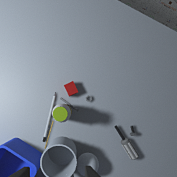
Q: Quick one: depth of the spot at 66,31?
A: It's roughly 44.2 centimeters from the lens.
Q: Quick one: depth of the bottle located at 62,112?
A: It's roughly 30.7 centimeters from the lens.
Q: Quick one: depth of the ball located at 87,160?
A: It's roughly 36.0 centimeters from the lens.
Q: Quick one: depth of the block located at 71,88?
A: It's roughly 39.9 centimeters from the lens.
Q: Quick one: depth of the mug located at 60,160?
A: It's roughly 39.9 centimeters from the lens.
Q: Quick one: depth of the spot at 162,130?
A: It's roughly 43.6 centimeters from the lens.
